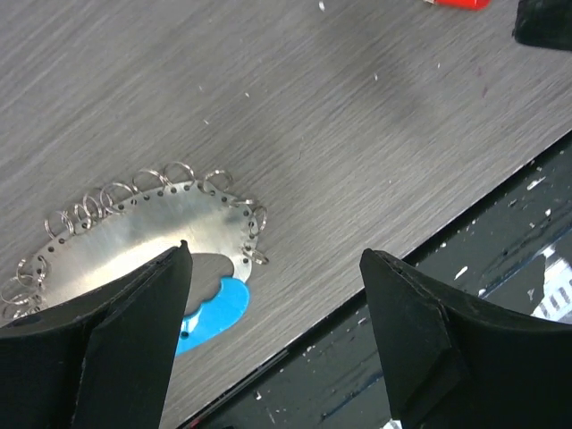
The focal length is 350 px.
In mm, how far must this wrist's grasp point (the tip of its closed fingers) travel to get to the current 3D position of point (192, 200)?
127

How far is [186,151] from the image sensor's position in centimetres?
24.9

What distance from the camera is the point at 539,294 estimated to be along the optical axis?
0.980 ft

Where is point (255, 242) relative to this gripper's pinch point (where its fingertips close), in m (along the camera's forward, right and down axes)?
(0.115, -0.020, 0.002)

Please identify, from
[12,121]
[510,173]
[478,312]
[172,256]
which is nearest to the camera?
[478,312]

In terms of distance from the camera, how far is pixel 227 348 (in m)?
0.275

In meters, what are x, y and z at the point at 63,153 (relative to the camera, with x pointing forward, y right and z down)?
(0.239, -0.154, -0.043)

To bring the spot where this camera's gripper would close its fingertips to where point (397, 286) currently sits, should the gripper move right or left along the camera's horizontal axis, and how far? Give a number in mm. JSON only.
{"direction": "right", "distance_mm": 37}

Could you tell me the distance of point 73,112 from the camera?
236 millimetres

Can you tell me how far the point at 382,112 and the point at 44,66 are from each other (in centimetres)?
23.6

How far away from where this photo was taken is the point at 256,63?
0.806 ft

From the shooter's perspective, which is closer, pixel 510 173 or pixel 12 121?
pixel 12 121

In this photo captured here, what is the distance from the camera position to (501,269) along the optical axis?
11.53 inches

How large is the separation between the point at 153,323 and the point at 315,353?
0.677 feet

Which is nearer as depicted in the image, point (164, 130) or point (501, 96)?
point (164, 130)

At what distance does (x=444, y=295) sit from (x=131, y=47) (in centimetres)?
24.5

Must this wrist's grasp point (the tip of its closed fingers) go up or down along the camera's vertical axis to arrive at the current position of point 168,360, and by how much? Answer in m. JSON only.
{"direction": "down", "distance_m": 0.031}

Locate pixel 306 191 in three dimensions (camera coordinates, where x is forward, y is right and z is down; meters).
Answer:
(0.264, 0.014, -0.018)

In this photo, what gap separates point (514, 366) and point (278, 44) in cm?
24.2

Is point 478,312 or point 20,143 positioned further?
point 20,143

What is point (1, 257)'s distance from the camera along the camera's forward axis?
245 millimetres

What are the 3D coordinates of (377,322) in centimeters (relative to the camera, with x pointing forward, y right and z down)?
(12.9, 3.3, 3.9)

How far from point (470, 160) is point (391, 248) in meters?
0.094

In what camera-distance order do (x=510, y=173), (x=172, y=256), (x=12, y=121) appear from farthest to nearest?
(x=510, y=173), (x=12, y=121), (x=172, y=256)

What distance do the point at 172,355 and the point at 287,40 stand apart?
216 mm

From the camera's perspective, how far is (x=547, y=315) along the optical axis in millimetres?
305

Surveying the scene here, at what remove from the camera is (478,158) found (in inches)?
10.86
